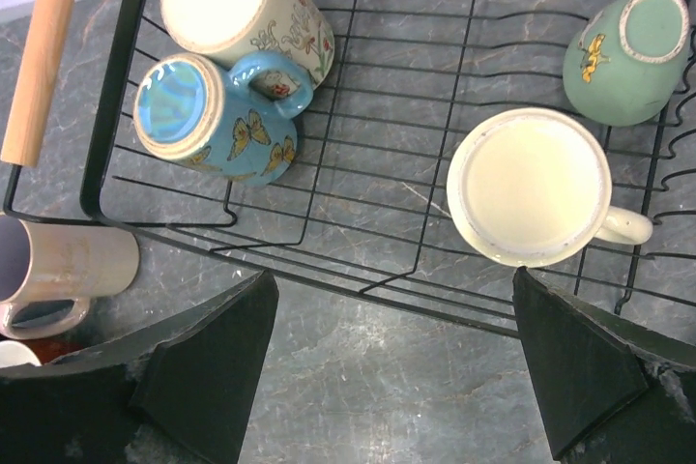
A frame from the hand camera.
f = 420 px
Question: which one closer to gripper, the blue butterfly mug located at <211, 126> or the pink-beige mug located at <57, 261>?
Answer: blue butterfly mug

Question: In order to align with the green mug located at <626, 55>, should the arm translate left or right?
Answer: right

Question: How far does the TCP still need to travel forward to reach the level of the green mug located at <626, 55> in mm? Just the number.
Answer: 181

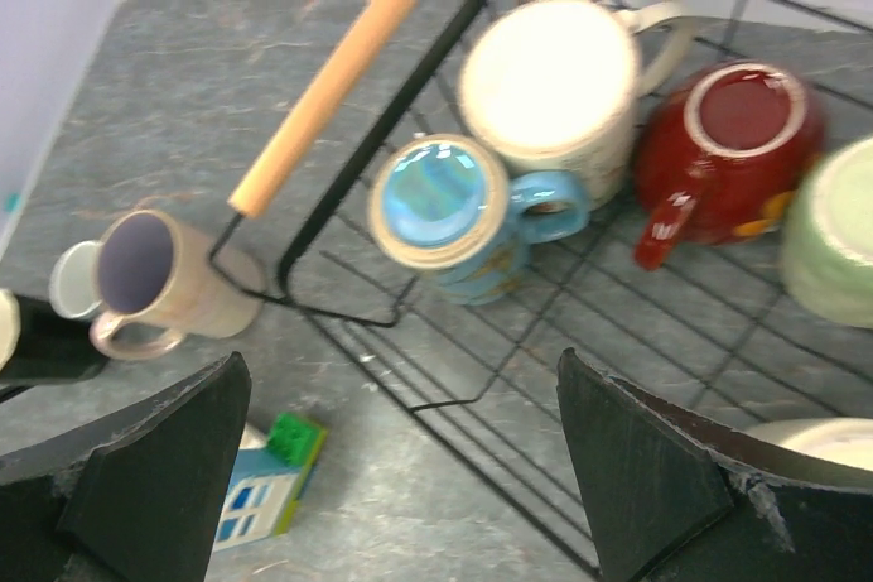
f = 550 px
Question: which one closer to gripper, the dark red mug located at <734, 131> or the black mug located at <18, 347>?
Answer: dark red mug

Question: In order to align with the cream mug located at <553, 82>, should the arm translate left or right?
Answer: right

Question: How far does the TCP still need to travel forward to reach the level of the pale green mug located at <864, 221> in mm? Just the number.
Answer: 115

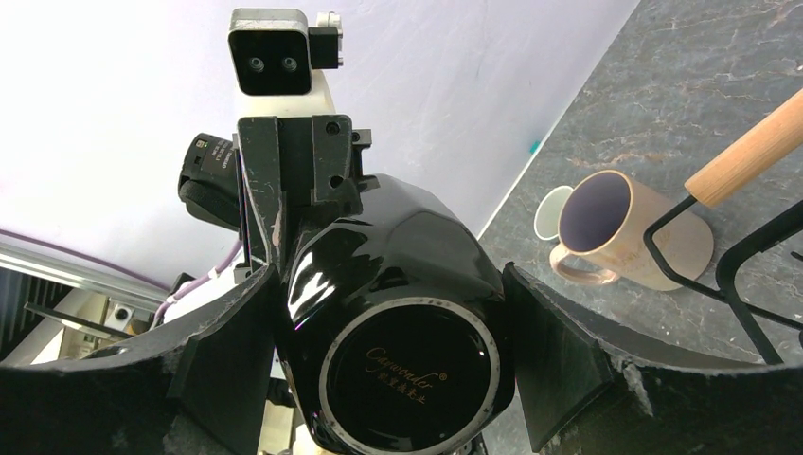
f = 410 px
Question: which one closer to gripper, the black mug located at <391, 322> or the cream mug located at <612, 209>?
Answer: black mug

